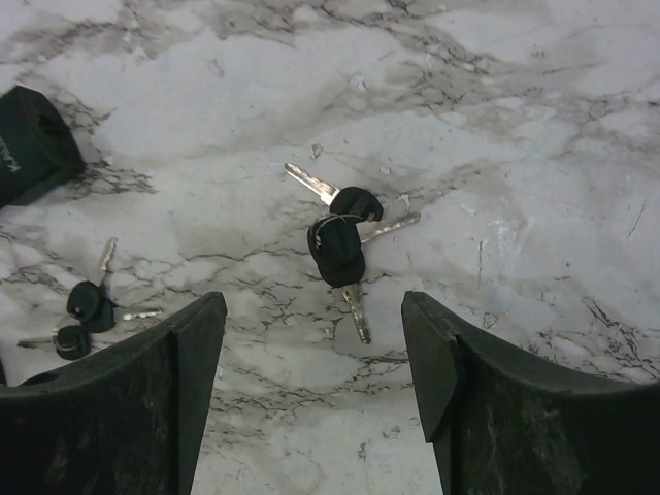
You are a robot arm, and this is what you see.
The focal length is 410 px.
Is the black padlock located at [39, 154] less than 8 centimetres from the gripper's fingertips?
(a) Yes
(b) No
b
